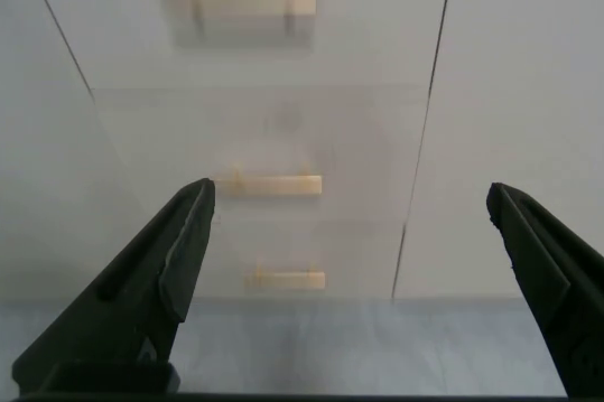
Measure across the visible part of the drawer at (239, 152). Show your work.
True size ≈ 38.9 cm
Edge pixels: (118, 152), (417, 152)
Size in pixels = 417 − 118 = 299 px
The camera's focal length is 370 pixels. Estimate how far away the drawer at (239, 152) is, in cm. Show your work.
Depth = focal length × true size / size in pixels = 370 × 38.9 / 299 = 48.1 cm
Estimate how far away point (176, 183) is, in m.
0.510
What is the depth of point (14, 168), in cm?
48.8
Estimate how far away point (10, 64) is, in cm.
39.3
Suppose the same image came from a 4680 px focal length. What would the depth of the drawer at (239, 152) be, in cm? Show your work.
Depth = focal length × true size / size in pixels = 4680 × 38.9 / 299 = 608.9 cm
